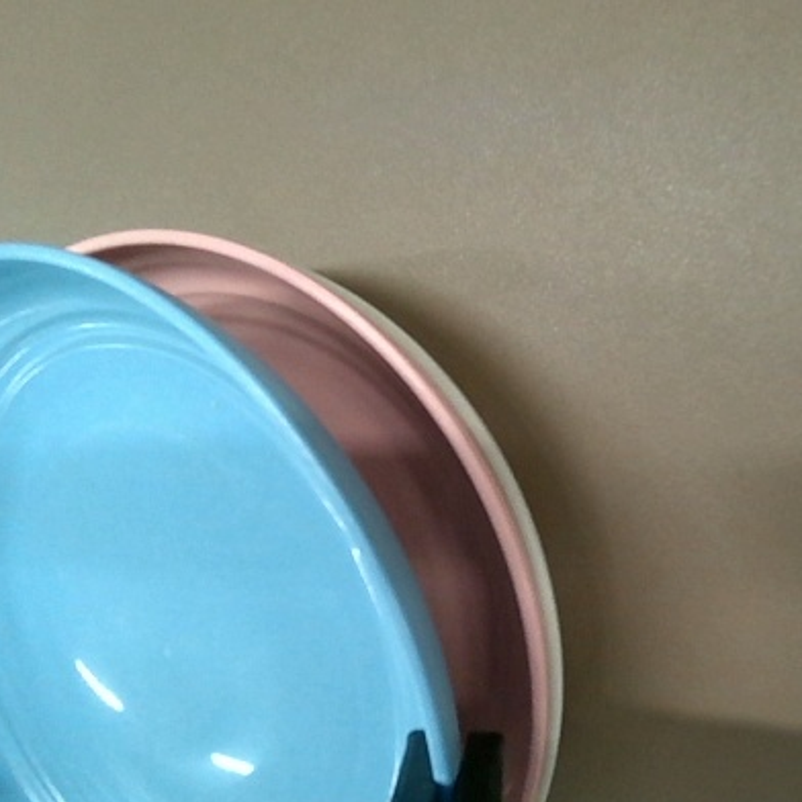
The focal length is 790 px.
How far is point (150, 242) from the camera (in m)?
0.167
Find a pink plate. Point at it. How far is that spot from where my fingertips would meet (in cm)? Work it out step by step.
Where the fingertips would meet: at (460, 782), depth ≈ 16.4 cm
Pink plate: at (436, 492), depth ≈ 18.1 cm
Ahead = object depth - fingertip depth = 18.1 - 16.4 = 1.7 cm
Right of the fingertips ≈ -0.7 cm
Down from the fingertips ≈ -6.0 cm
Total distance = √(ahead² + right² + down²) = √(1.7² + (-0.7)² + (-6.0)²) = 6.3 cm
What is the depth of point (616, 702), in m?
0.199
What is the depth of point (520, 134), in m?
0.187
